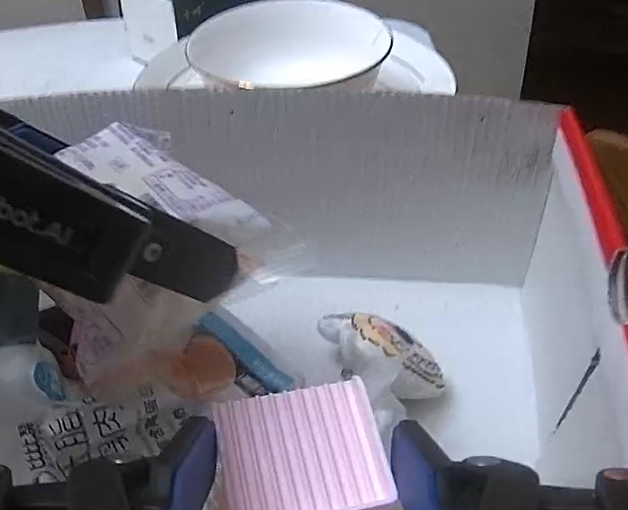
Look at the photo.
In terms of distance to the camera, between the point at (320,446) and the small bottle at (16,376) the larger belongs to the small bottle at (16,376).
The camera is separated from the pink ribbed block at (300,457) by 5.5 inches.
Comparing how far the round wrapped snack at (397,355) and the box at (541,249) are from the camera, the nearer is the round wrapped snack.
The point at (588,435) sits 7.4 inches from the camera.
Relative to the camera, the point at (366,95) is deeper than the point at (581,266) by 1.6 inches.
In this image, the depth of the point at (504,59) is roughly 50.3 inches.
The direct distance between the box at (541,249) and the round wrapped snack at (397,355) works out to 3.8 inches.
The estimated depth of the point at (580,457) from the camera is 7.7 inches.
